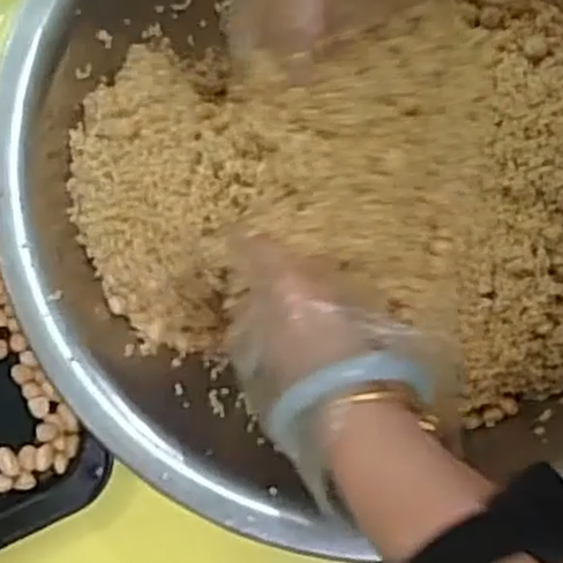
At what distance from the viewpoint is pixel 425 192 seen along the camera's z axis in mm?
435

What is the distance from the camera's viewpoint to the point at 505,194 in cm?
45.2

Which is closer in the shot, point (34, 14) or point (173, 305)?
point (34, 14)

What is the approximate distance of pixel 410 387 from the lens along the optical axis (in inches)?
14.94

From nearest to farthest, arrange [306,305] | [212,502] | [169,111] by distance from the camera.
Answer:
[306,305] < [212,502] < [169,111]

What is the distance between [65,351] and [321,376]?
145 millimetres

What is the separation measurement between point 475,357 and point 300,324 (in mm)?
144

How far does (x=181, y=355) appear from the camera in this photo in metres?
0.528

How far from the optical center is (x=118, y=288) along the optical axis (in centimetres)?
49.6

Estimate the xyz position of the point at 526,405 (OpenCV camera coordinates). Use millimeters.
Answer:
(147, 74, 518)

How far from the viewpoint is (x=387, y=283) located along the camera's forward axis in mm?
444

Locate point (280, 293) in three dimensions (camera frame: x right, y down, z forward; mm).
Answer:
(0, 5, 400)

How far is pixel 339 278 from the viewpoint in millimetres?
435

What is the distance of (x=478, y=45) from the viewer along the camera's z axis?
0.458 metres

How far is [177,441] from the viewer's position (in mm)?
451

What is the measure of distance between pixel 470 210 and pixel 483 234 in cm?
1.6

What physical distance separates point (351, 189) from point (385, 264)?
4.4 centimetres

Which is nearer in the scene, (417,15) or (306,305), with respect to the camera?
(306,305)

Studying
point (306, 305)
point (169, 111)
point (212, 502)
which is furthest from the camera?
point (169, 111)

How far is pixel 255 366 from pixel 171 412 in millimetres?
97

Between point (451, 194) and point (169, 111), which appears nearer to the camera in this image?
point (451, 194)

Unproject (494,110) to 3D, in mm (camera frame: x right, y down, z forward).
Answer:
(113, -91, 449)

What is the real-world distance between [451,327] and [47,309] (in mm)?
214
